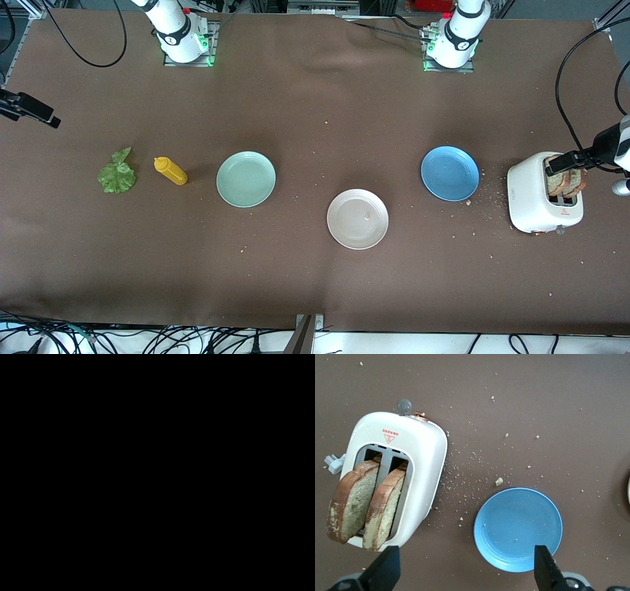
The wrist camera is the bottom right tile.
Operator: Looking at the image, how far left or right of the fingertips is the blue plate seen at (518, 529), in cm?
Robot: 9.2 cm right or so.
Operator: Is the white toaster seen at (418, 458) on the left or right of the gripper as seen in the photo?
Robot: Left, no doubt.
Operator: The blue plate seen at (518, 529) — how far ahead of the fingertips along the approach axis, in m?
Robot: Approximately 0.352 m.
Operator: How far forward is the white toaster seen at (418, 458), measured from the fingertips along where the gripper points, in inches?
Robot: About 7.4 in along the axis.
